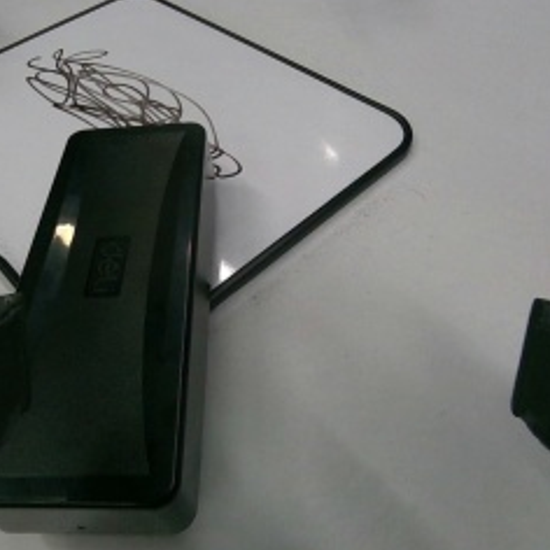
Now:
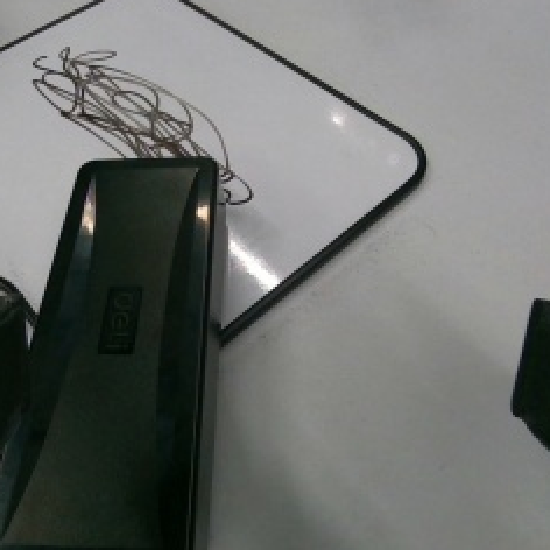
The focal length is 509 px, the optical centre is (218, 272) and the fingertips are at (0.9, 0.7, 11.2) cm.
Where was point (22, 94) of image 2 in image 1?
[16, 90]
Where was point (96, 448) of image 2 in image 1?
[81, 384]
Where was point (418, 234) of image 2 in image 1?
[407, 199]
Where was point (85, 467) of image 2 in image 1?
[69, 401]
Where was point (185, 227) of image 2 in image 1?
[172, 184]
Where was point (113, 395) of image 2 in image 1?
[98, 334]
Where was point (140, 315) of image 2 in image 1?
[127, 261]
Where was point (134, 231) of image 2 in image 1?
[121, 190]
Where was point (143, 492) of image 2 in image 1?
[129, 423]
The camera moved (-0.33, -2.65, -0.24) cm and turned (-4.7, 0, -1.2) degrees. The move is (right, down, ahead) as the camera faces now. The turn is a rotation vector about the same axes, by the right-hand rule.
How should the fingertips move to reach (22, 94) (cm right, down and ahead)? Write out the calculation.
In image 1: (16, 90)
Lens distortion: small
Without the rotation = (16, 90) rotated by (4.7, 0, 1.2) degrees = (14, 37)
Shift in y = 37 - 94 = -57 px
Pixels from centre = 37 - 272 = -235 px
Depth = (focal length * move down - pixels from centre * move ahead) / shift = (509 * (-2.65) - (-235) * (-0.24)) / (-57) = (-1348.85 - 56.4) / (-57) = -1405.25 / (-57) = 24.7 cm
Right of the camera = (x - centre x) * depth / focal length = (22 - 218) * 24.7 / 509 = -9.5 cm
Down from the camera = (y - centre y) * depth / focal length = (94 - 272) * 24.7 / 509 = -8.6 cm
From the fingertips = (right, down, depth) - fingertips = (-9.5, -8.6, 24.7) - (0.9, 0.7, 11.2) = (-10.4, -9.3, 13.5) cm
Between the fingers? no
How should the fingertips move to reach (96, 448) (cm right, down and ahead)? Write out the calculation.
In image 1: (81, 384)
Lens distortion: small
Without the rotation = (81, 384) rotated by (4.7, 0, 1.2) degrees = (81, 338)
Shift in y = 338 - 448 = -110 px
Pixels from centre = 338 - 272 = 66 px
Depth = (focal length * move down - pixels from centre * move ahead) / shift = (509 * (-2.65) - 66 * (-0.24)) / (-110) = (-1348.85 - (-15.84)) / (-110) = -1333.01 / (-110) = 12.1 cm
Right of the camera = (x - centre x) * depth / focal length = (96 - 218) * 12.1 / 509 = -2.9 cm
Down from the camera = (y - centre y) * depth / focal length = (448 - 272) * 12.1 / 509 = 4.2 cm
From the fingertips = (right, down, depth) - fingertips = (-2.9, 4.2, 12.1) - (0.9, 0.7, 11.2) = (-3.8, 3.5, 0.9) cm
Between the fingers? no
